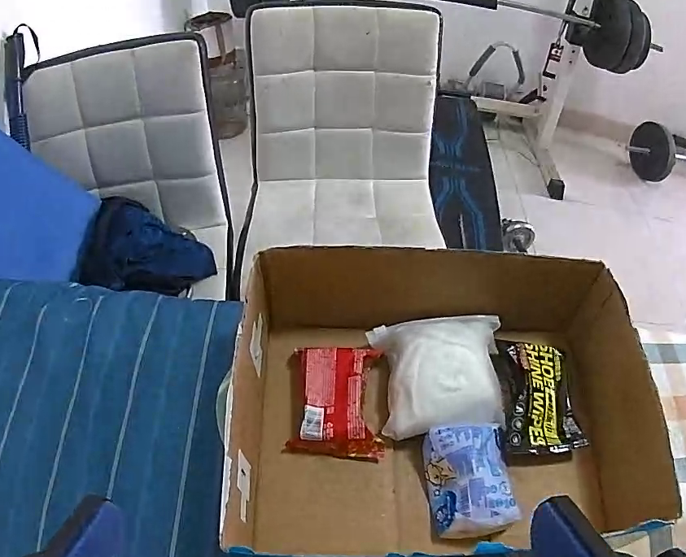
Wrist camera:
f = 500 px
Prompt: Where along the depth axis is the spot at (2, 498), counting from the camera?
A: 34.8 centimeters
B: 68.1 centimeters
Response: A

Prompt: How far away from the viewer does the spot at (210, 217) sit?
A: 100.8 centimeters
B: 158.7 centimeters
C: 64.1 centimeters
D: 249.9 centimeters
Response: A

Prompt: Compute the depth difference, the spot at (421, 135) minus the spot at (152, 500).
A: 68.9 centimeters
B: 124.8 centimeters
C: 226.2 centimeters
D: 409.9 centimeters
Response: A

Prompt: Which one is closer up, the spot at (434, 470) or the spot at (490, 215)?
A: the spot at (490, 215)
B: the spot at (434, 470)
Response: B

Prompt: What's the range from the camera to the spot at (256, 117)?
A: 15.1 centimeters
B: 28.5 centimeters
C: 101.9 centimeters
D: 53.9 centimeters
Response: C

